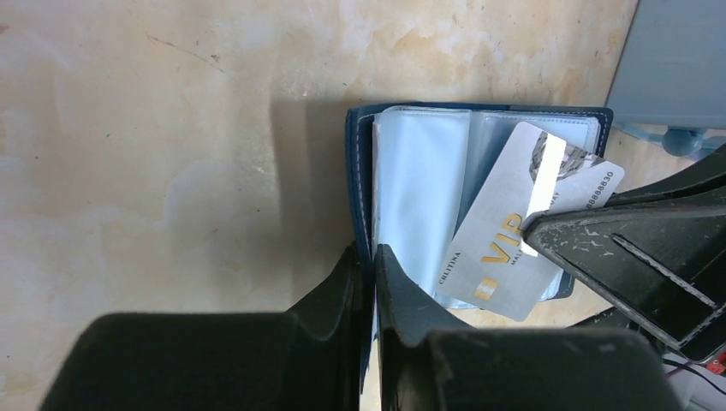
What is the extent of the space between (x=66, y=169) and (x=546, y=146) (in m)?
0.167

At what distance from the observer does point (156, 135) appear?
10.4 cm

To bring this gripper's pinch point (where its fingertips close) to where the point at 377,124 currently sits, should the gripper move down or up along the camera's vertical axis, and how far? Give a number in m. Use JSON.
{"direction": "up", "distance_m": 0.047}

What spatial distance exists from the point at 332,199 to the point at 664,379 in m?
0.119

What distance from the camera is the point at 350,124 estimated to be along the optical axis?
0.122 meters

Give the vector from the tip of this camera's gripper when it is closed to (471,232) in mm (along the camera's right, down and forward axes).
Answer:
(47, -7, 20)

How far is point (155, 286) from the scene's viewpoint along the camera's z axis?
11.5 cm

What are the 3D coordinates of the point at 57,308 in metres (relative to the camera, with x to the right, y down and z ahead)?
(-0.087, 0.029, 0.102)

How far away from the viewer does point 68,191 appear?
0.316 ft

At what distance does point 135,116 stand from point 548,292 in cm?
18.9

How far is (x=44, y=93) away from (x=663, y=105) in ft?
0.907

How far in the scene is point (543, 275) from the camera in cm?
17.3

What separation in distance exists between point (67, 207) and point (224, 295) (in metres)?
0.053

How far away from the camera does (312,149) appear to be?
5.18 inches

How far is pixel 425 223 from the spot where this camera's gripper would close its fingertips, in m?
0.029

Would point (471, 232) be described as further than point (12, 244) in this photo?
Yes

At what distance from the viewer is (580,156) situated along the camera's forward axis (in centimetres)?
15.7

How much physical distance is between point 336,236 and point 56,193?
8.8 centimetres

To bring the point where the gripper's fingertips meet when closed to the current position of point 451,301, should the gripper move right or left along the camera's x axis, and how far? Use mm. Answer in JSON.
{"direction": "right", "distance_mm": 41}

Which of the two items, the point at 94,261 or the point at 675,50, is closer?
the point at 94,261

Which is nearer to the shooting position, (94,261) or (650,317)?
(94,261)

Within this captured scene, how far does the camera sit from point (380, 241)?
0.148 meters

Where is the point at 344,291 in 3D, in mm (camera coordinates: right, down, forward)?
(-6, 22, 95)

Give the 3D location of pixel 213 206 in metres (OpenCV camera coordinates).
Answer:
(-0.050, 0.000, 0.118)

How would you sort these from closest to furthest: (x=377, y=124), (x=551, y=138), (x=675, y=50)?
(x=377, y=124) → (x=551, y=138) → (x=675, y=50)

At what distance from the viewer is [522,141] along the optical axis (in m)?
0.157

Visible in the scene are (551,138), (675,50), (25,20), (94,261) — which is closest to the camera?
(25,20)
